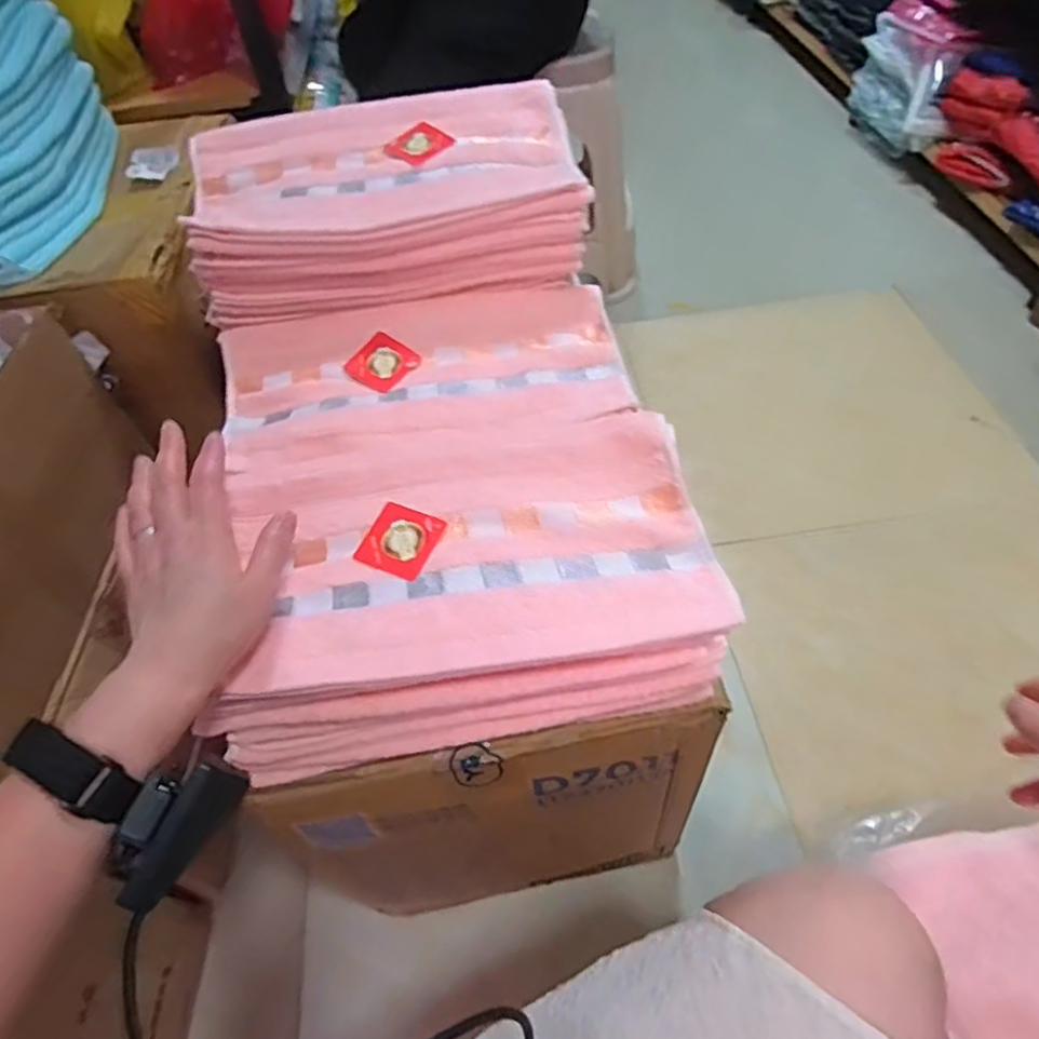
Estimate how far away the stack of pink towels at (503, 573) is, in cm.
50.9
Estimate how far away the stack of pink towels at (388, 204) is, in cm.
64.9
